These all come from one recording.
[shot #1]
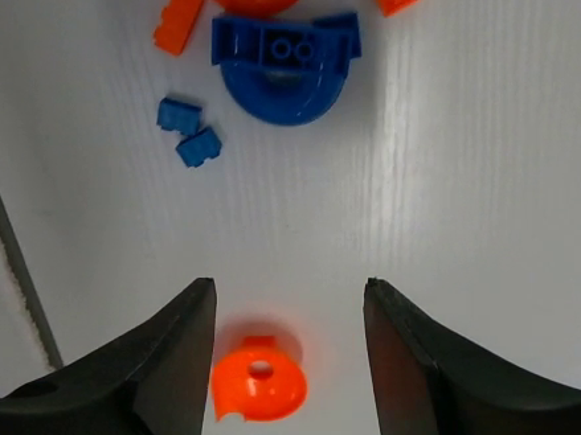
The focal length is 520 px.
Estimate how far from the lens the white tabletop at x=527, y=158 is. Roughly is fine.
The estimated depth of the white tabletop at x=527, y=158 from the camera is 212 mm.
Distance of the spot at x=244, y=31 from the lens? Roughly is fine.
From the viewpoint of this photo, the spot at x=244, y=31 is 181 mm away.
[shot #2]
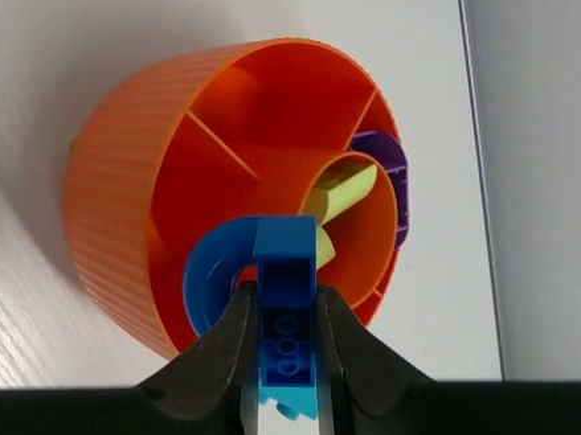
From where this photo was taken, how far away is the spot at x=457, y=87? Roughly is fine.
The range from the camera to the spot at x=457, y=87 is 475 mm.
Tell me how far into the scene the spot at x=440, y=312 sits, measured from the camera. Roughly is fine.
The spot at x=440, y=312 sits 511 mm from the camera.
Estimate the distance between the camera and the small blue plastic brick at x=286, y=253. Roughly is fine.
The small blue plastic brick at x=286, y=253 sits 127 mm from the camera.
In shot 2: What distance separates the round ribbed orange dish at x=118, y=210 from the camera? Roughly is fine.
The round ribbed orange dish at x=118, y=210 appears at a camera distance of 177 mm.
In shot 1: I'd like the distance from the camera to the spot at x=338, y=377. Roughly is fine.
The camera depth at the spot at x=338, y=377 is 271 mm.
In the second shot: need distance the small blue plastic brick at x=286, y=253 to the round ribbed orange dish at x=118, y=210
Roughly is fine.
distance from the small blue plastic brick at x=286, y=253 to the round ribbed orange dish at x=118, y=210 is roughly 77 mm
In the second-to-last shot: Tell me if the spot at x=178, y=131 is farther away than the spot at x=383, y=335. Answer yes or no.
Yes
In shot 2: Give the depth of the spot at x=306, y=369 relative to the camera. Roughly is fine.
The range from the camera to the spot at x=306, y=369 is 149 mm.
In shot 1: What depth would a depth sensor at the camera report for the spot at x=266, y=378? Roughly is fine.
The range from the camera to the spot at x=266, y=378 is 252 mm.
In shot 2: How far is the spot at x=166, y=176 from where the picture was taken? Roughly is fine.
The distance between the lens and the spot at x=166, y=176 is 235 mm.
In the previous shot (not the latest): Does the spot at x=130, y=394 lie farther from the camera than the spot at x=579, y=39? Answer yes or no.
No
